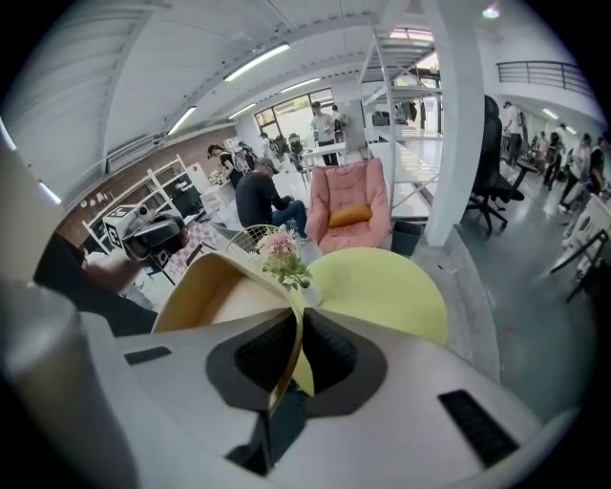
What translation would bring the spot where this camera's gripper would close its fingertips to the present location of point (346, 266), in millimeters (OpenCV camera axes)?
(195, 64, 486)

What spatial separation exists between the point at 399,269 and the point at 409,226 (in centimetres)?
100.4

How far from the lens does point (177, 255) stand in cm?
147.1

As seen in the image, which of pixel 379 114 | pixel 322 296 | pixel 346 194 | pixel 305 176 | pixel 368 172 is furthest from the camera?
pixel 305 176

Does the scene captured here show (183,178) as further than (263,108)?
No

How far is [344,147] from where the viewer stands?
2.297m

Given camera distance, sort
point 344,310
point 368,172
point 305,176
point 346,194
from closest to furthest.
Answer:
point 344,310
point 368,172
point 346,194
point 305,176

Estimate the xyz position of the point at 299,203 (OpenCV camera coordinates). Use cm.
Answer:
(-3.0, -38.1, 151.1)

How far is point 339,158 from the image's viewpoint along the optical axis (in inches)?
126.04

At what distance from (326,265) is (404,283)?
1.061 feet

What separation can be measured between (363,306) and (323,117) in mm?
3410

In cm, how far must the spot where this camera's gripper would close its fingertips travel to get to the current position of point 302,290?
35.8

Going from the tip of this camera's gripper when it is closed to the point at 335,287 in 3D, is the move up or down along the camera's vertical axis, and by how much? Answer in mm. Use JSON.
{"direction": "down", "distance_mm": 137}

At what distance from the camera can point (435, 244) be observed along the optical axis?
49.18 inches

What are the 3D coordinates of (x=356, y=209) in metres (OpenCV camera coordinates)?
(0.455, -0.250, 1.146)

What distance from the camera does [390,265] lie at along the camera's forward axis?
0.525 metres

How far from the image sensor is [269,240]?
385 mm

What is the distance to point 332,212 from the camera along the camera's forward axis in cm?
133.1

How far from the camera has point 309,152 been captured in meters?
2.590

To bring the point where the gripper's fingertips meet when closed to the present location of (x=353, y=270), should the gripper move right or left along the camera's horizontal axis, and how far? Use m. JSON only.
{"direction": "right", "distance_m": 0.220}

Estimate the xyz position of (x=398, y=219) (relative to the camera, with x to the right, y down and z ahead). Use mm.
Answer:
(1139, -240, 1506)

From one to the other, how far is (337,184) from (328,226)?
426 mm

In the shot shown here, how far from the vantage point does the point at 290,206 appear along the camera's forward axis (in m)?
1.483

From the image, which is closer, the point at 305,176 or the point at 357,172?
the point at 357,172

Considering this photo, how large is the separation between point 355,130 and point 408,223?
5228 millimetres

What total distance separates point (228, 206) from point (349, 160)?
3.706 meters

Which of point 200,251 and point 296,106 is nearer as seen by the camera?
point 200,251
